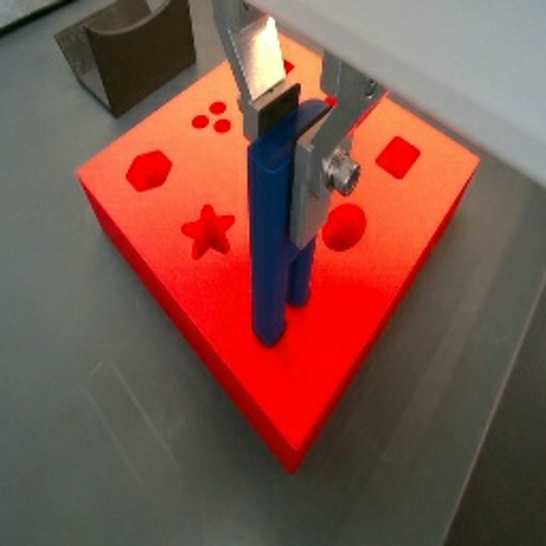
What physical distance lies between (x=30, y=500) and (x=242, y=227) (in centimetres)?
18.5

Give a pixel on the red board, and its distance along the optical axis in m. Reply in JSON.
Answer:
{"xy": [323, 395], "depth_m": 0.182}

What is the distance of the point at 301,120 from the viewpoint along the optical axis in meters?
0.133

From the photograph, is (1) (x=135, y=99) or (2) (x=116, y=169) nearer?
(2) (x=116, y=169)

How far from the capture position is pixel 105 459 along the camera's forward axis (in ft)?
0.704

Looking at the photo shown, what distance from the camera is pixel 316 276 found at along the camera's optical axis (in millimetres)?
215

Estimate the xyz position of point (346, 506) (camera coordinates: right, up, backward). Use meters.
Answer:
(0.049, -0.106, -0.202)

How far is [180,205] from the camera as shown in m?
0.243

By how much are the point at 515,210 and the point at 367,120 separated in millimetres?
154

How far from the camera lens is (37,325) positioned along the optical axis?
0.257 m

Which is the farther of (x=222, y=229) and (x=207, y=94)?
(x=207, y=94)

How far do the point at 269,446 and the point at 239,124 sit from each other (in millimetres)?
192

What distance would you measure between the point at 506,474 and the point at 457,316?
9.4cm

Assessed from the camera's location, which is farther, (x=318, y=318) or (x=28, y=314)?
(x=28, y=314)

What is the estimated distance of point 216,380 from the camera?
9.35 inches

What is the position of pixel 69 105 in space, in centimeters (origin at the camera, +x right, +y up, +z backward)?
(-22.6, 14.6, -37.9)

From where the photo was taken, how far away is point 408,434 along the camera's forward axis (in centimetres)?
22.0

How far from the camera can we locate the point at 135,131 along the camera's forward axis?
0.916 ft
